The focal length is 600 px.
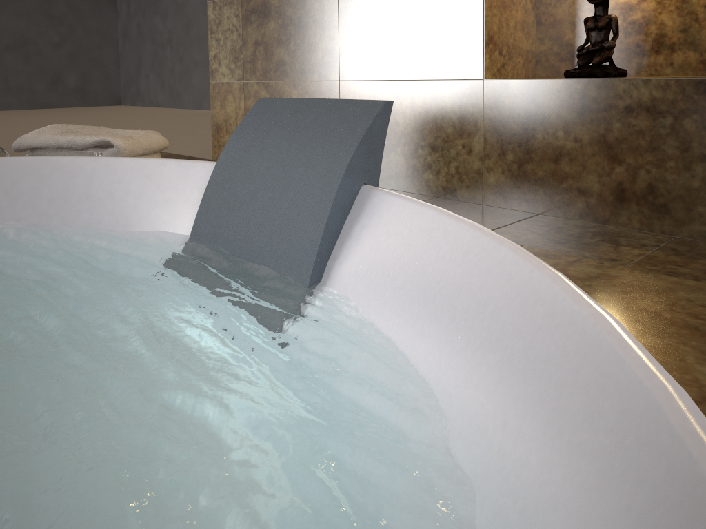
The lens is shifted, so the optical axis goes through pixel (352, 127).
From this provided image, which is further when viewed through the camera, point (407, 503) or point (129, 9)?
point (129, 9)

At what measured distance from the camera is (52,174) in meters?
1.22

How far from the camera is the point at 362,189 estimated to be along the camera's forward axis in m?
0.86

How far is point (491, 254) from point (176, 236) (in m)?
0.67

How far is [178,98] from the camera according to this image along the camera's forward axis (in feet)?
25.1

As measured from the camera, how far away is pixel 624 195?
141 cm

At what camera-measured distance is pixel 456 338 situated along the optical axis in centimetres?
53

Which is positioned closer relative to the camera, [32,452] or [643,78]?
[32,452]

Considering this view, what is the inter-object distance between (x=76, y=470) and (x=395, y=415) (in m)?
0.25

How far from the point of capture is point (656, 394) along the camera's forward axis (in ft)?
0.97

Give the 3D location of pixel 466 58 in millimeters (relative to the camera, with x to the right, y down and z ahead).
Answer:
(324, -196, 1702)

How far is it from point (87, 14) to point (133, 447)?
9001mm

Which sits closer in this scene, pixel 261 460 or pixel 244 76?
pixel 261 460

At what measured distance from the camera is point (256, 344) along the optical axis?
632mm

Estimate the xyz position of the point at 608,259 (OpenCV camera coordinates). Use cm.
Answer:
(51, 26, 118)

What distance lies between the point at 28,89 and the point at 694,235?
8.44 metres

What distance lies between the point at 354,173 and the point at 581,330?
1.61 feet

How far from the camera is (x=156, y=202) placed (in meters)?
1.13

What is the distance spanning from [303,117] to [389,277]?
0.38m

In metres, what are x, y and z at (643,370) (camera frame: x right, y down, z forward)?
(0.16, 0.13, 0.32)

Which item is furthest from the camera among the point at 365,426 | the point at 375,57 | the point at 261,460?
the point at 375,57

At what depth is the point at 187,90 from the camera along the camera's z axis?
24.5 ft

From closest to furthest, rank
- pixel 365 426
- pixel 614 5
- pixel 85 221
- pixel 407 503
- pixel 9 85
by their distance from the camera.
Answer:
pixel 407 503 → pixel 365 426 → pixel 85 221 → pixel 614 5 → pixel 9 85
